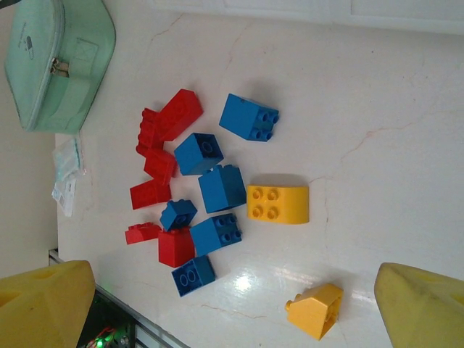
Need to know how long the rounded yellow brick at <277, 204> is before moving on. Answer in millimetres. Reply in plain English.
The estimate for the length of the rounded yellow brick at <277, 204> is 56 mm.
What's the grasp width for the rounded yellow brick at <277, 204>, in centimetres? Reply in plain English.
To grasp the rounded yellow brick at <277, 204>, the gripper must open about 3.1 cm.
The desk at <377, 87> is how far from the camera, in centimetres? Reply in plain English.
The camera is separated from the desk at <377, 87> by 20.7 cm.
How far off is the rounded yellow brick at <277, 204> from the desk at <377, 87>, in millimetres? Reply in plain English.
The vector from the desk at <377, 87> to the rounded yellow brick at <277, 204> has a length of 118 mm.
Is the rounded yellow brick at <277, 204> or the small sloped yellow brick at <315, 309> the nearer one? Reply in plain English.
Checking the rounded yellow brick at <277, 204> against the small sloped yellow brick at <315, 309>, the one with less depth is the small sloped yellow brick.
